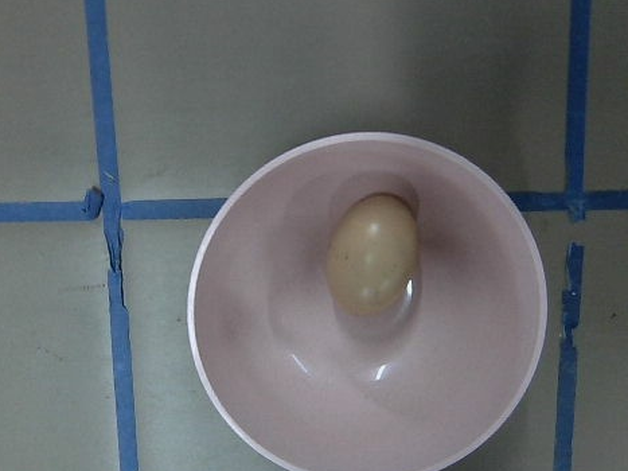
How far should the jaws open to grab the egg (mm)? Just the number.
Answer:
42
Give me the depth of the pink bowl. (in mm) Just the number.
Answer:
316
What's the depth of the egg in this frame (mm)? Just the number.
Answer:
283
